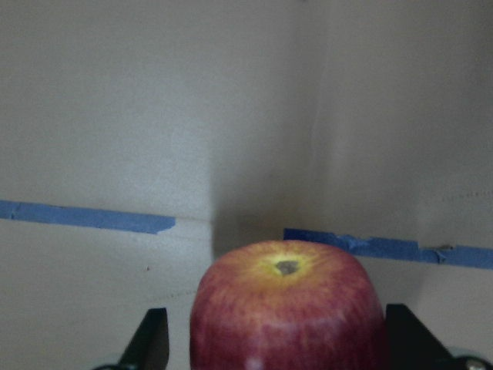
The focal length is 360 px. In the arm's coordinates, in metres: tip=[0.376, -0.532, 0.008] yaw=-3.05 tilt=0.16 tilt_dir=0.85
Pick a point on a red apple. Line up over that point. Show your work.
Red apple: at (288, 304)
Spot straight below the gripper: (275, 297)
Offset right in the image: about 0.007 m
Offset up in the image: about 0.029 m
Image right, in the arm's axes = (cos(yaw), sin(yaw)) = (cos(-3.05), sin(-3.05)) = (-0.996, -0.091)
Image up, in the arm's axes = (-sin(yaw), cos(yaw)) = (0.091, -0.996)
Move = offset right * image right + offset up * image up = 0.007 * (-0.996, -0.091) + 0.029 * (0.091, -0.996) = (-0.004, -0.030) m
New position = tip + move = (0.376, -0.532) + (-0.004, -0.030) = (0.372, -0.562) m
Length of the move = sqrt((-0.004)^2 + (-0.030)^2) = 0.030 m
Lined up already (within 0.02 m)? 0.030 >= 0.02, so no
